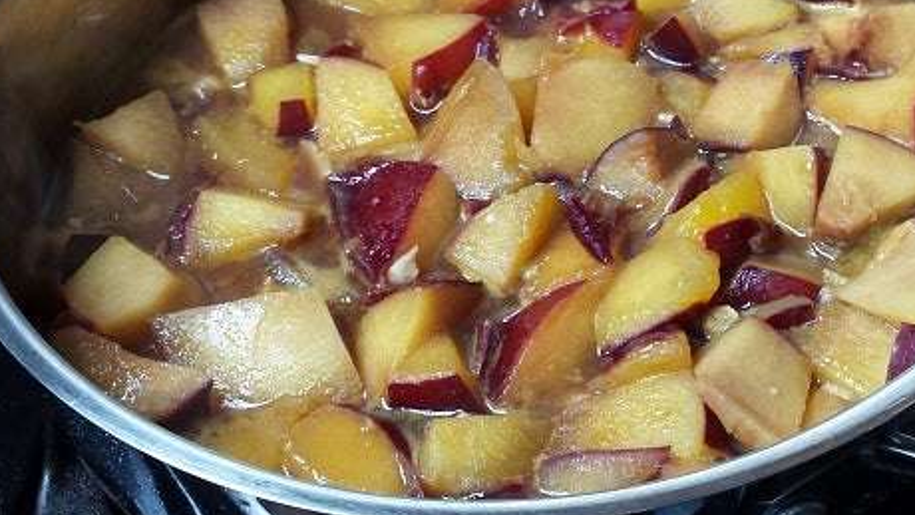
The plum chunk with skin on at (392, 217) is roughly 2.8 centimeters across.
